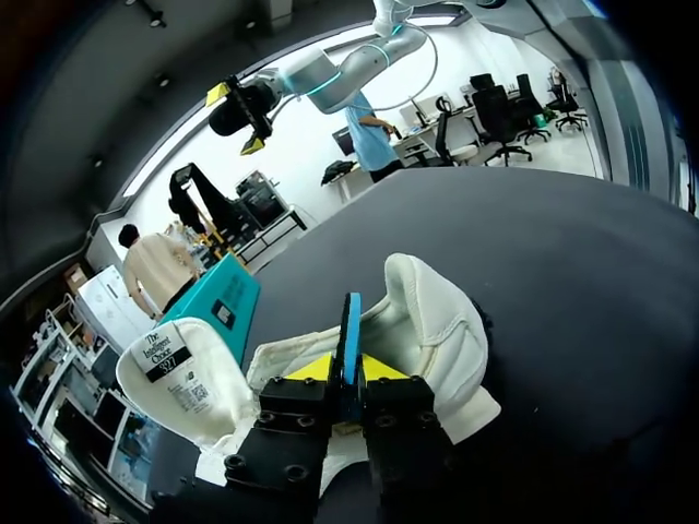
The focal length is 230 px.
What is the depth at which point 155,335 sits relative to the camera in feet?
0.329

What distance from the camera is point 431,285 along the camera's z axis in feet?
0.322

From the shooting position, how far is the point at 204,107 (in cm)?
193.7

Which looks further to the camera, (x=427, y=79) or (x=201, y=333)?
(x=427, y=79)

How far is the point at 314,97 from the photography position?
0.410m

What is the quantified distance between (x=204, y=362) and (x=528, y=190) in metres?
0.453

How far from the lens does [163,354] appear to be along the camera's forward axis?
102 mm

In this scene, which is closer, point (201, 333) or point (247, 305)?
point (201, 333)

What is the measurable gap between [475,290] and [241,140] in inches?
126.57

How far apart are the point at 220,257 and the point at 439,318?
9.283ft

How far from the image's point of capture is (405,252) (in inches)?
13.76

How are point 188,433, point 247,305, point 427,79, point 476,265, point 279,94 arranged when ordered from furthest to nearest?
point 427,79, point 247,305, point 279,94, point 476,265, point 188,433

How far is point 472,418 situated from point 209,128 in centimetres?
355.2

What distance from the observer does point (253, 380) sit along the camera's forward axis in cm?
12.3

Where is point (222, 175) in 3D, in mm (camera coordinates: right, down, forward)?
(-1663, -1229, 2570)

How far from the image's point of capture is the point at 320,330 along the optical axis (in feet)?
1.024

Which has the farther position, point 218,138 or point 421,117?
point 421,117

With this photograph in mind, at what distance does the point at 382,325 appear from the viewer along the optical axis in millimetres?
136

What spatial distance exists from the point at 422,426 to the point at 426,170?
2.440ft

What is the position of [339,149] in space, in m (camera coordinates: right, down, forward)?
(-0.110, -1.567, 2.769)

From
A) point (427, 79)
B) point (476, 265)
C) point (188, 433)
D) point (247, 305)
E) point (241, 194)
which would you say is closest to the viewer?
point (188, 433)

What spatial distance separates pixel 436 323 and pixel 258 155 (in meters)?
3.143

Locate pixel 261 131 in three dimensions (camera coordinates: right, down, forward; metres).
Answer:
(-0.140, -0.222, 0.310)
